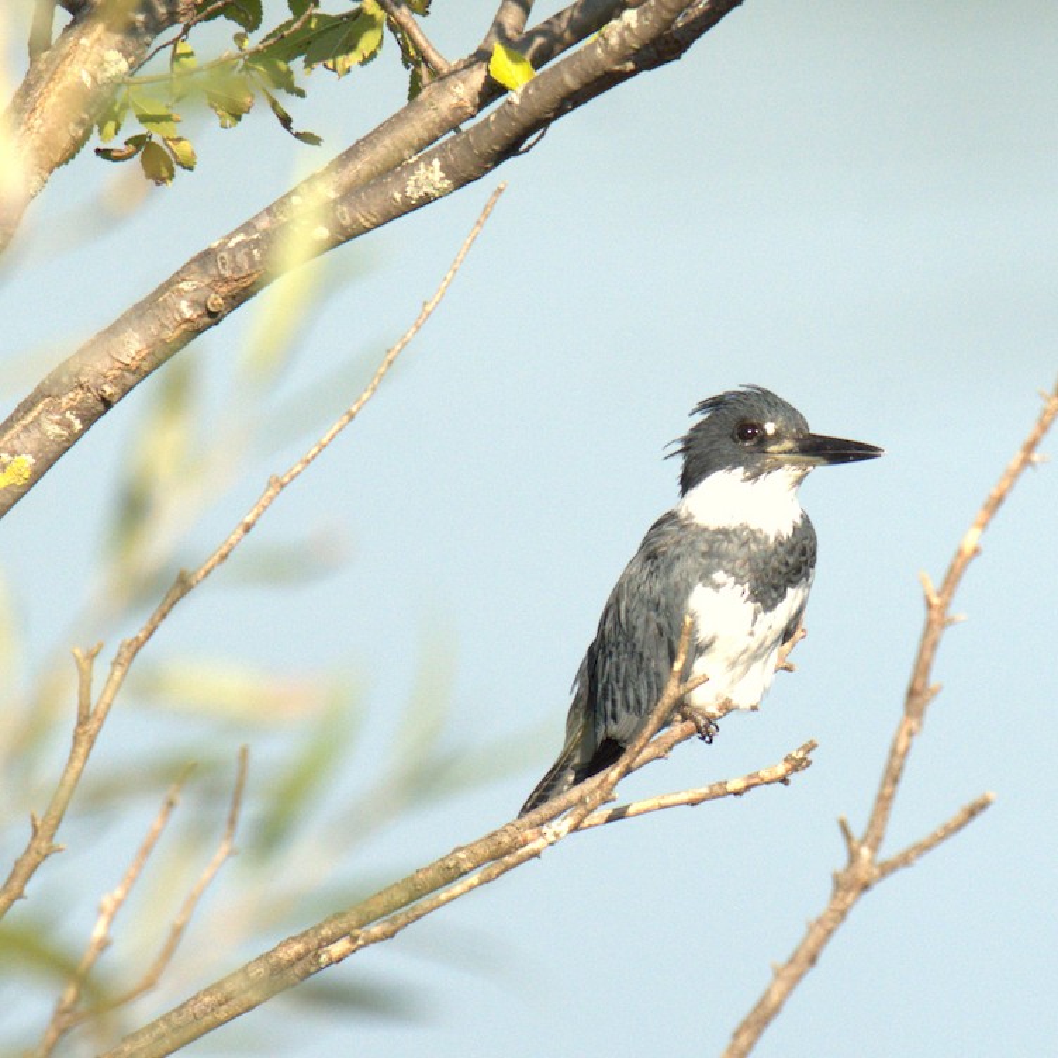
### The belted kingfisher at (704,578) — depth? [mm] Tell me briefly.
From where the picture was taken, the belted kingfisher at (704,578) is about 1268 mm away.

